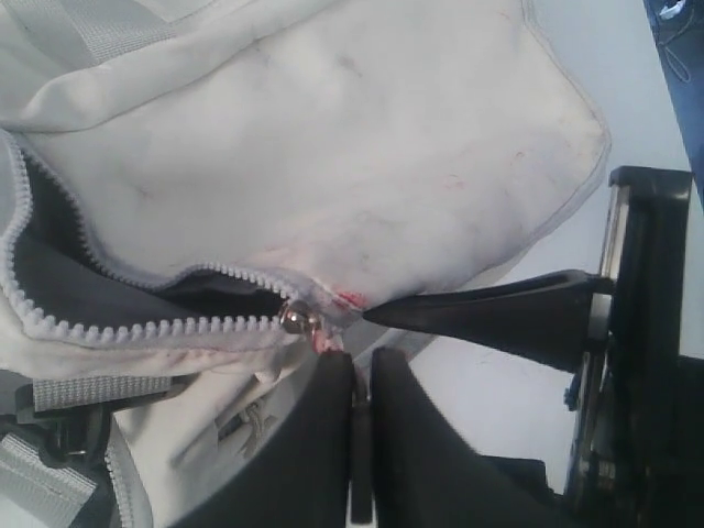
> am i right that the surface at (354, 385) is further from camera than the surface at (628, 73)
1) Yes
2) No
2)
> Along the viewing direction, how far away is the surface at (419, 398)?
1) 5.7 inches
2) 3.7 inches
2)
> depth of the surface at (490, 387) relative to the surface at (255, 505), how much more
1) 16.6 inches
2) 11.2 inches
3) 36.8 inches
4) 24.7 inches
1)
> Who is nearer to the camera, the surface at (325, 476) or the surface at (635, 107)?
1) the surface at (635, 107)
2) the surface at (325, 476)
2)
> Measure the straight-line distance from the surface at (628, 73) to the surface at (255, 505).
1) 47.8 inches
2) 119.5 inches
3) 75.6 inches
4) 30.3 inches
4)
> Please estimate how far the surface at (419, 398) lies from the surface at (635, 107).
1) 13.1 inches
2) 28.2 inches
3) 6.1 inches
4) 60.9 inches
2)
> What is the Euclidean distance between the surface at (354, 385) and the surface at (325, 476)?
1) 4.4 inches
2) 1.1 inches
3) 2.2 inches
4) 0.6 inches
2)
